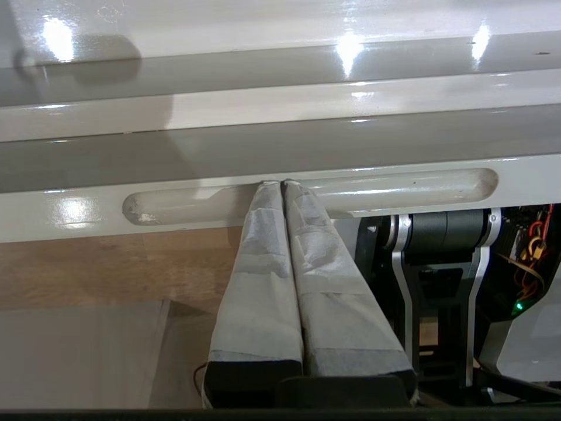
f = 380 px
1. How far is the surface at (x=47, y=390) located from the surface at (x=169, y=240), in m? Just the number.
0.354
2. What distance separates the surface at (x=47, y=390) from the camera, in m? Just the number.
0.646
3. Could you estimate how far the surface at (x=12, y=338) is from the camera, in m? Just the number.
0.749
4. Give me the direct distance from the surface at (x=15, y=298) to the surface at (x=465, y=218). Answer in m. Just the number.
0.928
